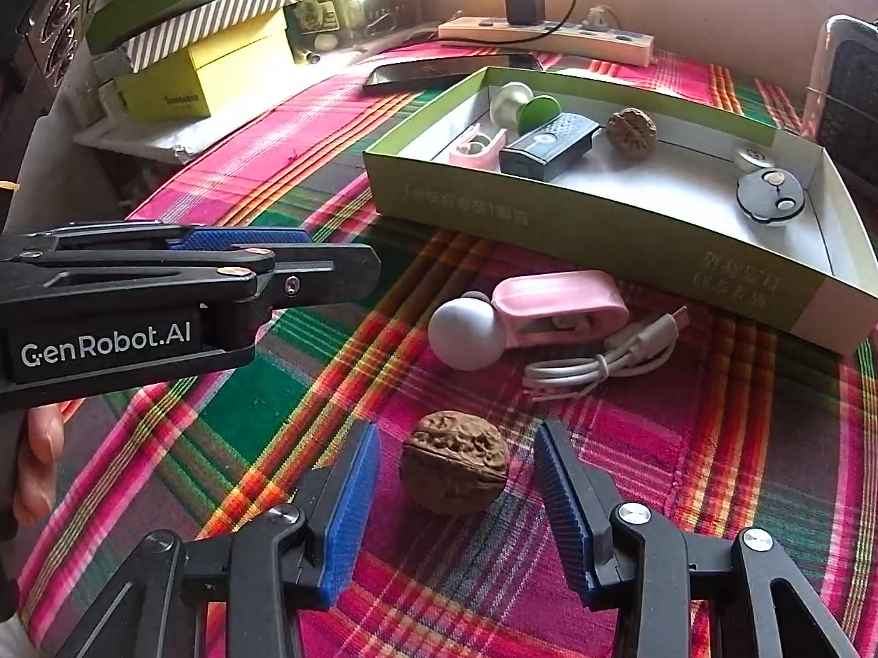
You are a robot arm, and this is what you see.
If the walnut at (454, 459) is ranked as less distant from the camera than the black remote, is that ranking wrong or correct? Correct
To make the walnut as far from the camera as the black remote, which way would the walnut need to move, away from the camera or toward the camera? Away from the camera
